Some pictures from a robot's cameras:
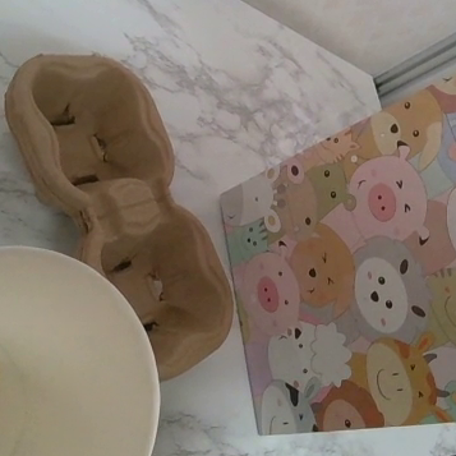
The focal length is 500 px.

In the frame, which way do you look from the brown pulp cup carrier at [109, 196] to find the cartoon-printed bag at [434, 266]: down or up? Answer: Down
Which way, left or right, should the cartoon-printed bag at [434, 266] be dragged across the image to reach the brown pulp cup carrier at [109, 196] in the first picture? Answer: Left
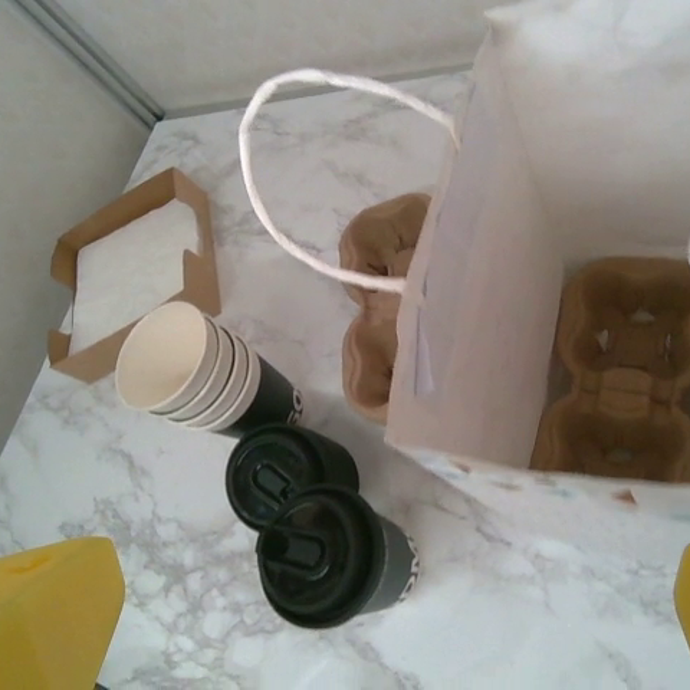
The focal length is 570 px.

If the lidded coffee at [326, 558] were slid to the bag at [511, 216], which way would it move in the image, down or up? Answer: Up
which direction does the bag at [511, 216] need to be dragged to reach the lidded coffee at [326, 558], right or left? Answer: Left
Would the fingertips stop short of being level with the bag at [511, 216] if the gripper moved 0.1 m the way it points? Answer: Yes
